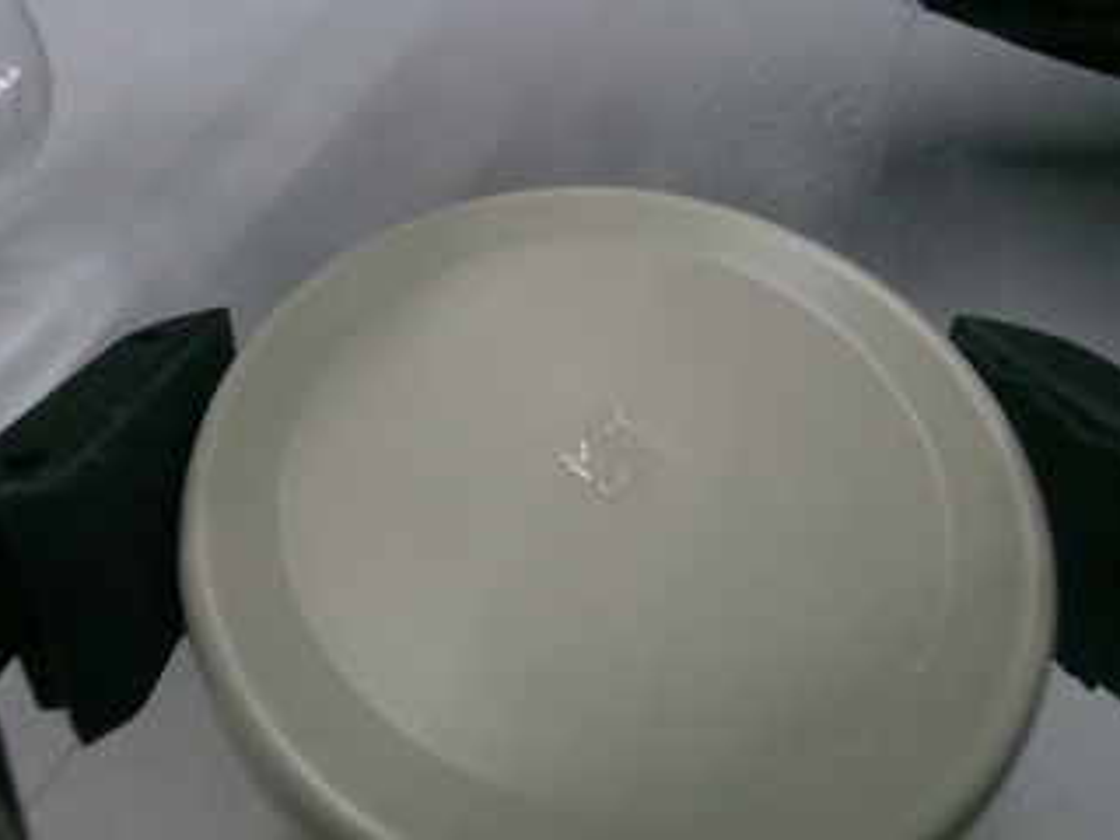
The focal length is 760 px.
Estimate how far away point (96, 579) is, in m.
0.065
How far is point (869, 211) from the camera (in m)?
0.199
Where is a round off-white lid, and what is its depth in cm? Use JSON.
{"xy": [617, 575], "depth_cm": 6.8}
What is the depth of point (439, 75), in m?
0.221
